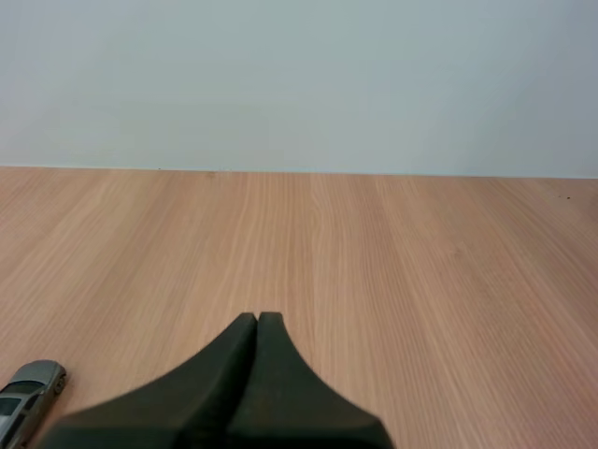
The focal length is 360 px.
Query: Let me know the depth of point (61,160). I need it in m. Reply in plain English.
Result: In this image, the depth of point (61,160) is roughly 0.479 metres.
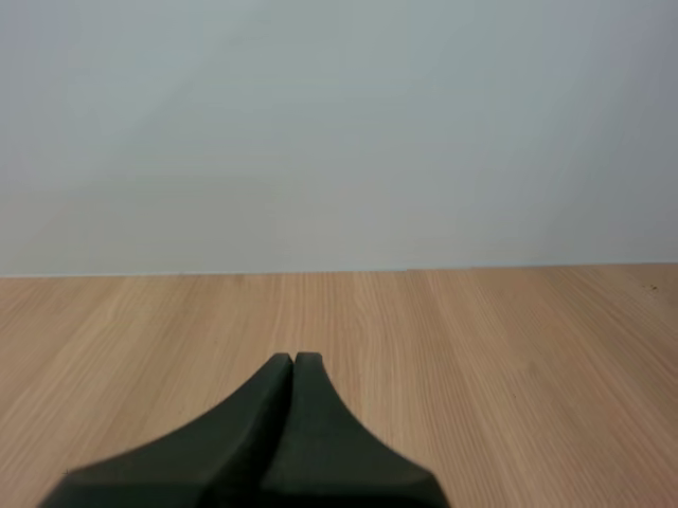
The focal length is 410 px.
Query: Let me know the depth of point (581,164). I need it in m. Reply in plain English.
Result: In this image, the depth of point (581,164) is roughly 0.428 metres.
